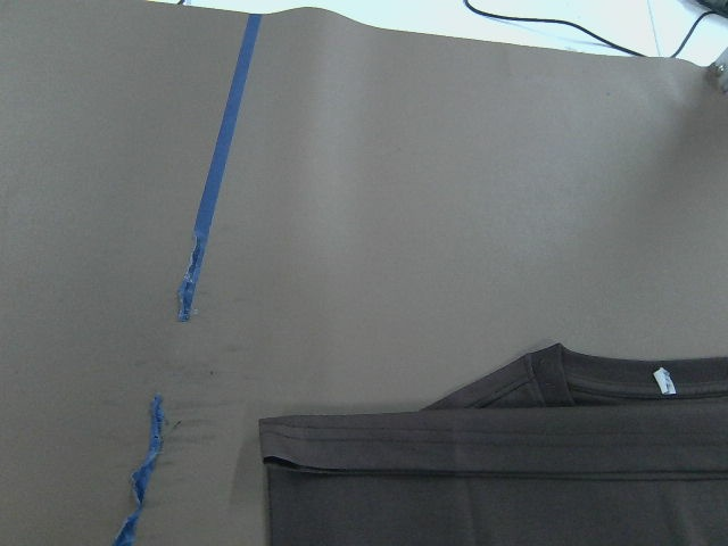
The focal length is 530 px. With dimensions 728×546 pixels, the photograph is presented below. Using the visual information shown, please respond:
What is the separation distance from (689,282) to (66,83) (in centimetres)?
45.1

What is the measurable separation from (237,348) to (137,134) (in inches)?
6.76

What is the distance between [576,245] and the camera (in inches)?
13.81

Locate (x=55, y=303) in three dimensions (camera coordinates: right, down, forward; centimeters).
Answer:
(-18.2, 1.6, 31.0)

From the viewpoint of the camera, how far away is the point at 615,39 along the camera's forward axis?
0.585 m

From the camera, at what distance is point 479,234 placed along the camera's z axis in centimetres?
34.9

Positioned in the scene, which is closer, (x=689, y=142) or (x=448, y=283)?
(x=448, y=283)

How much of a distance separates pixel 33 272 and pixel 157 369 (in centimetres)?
10.0

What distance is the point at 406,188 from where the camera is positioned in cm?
36.0

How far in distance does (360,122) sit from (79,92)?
7.92 inches

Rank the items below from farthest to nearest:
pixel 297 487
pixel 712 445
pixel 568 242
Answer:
pixel 568 242
pixel 712 445
pixel 297 487

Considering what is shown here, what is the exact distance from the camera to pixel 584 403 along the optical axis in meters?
0.305

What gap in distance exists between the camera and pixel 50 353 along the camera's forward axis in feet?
0.977

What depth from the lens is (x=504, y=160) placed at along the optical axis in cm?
37.6

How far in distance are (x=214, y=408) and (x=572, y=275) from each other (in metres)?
0.234

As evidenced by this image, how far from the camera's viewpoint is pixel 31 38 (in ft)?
1.293

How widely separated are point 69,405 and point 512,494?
0.798 ft

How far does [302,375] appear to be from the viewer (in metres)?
0.303

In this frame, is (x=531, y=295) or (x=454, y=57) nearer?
(x=531, y=295)

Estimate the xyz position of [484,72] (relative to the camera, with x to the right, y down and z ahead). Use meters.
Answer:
(0.092, -0.158, 0.409)

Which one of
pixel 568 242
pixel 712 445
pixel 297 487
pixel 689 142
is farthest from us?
pixel 689 142

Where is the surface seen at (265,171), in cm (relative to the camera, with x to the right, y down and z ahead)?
(-6.7, -7.1, 35.8)
